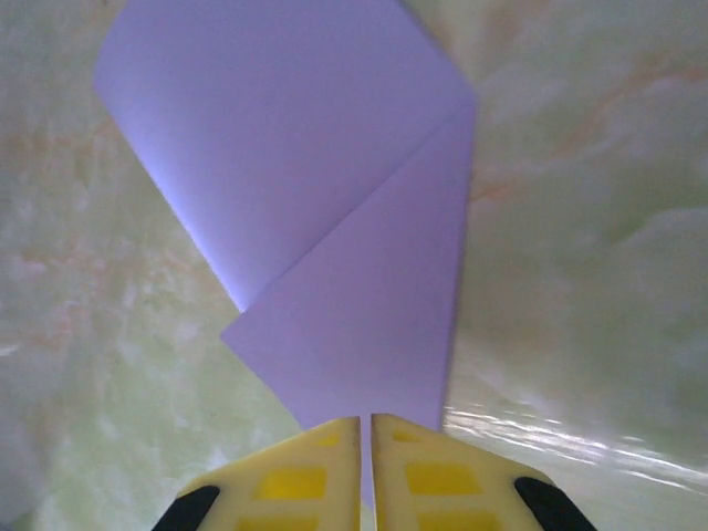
<question>Range to pixel x=331, y=305?</question>
<answer>around 14.1 centimetres</answer>
<question>How far back is pixel x=133, y=278 relative to pixel x=353, y=433, as seen by the camera?</question>
<answer>around 11.3 centimetres</answer>
<question>Estimate the depth separation of pixel x=549, y=453 relative to pixel x=677, y=159.</question>
<answer>around 2.2 centimetres</answer>
